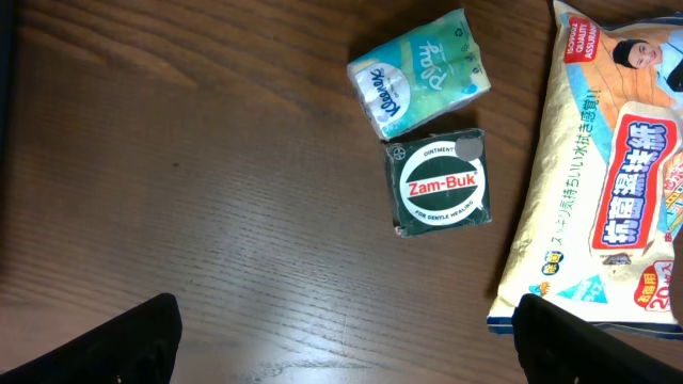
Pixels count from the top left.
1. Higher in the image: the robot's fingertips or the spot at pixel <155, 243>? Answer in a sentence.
In the image, the spot at pixel <155, 243> appears higher than the robot's fingertips.
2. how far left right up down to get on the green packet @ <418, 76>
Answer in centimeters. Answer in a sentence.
Translate 4.4 centimeters right and 4.4 centimeters up.
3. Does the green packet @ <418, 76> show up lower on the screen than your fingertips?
No.
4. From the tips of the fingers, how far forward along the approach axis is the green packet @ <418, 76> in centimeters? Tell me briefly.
14.2 centimeters in the pointing direction.
